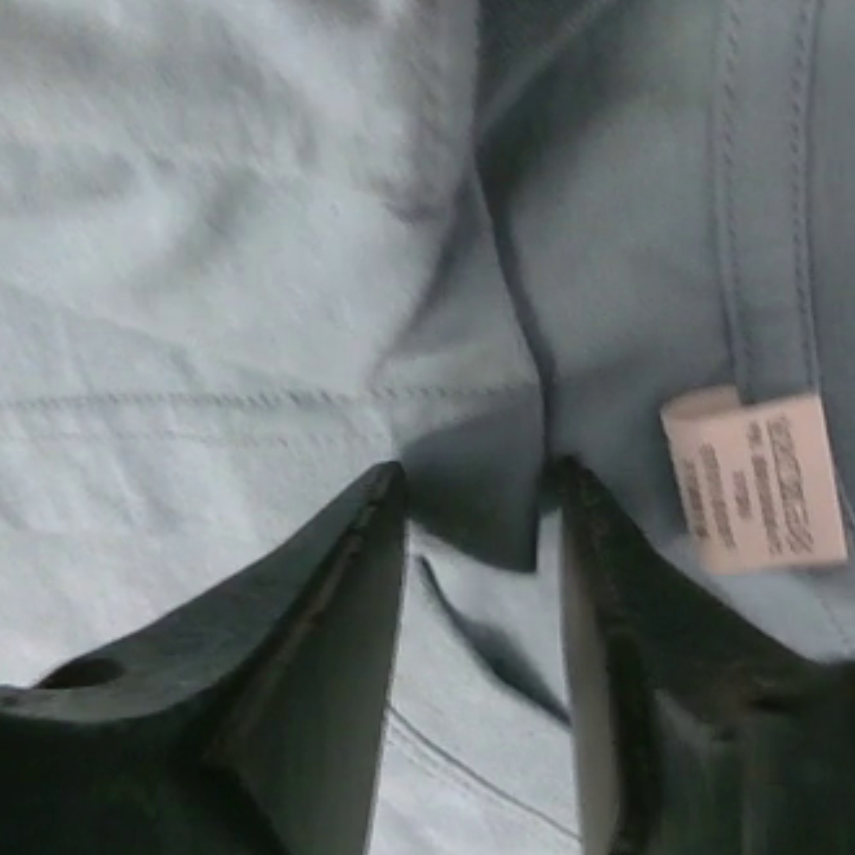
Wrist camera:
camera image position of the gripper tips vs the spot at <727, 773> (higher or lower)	higher
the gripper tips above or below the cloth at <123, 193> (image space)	below
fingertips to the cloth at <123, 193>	66 mm
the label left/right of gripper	right
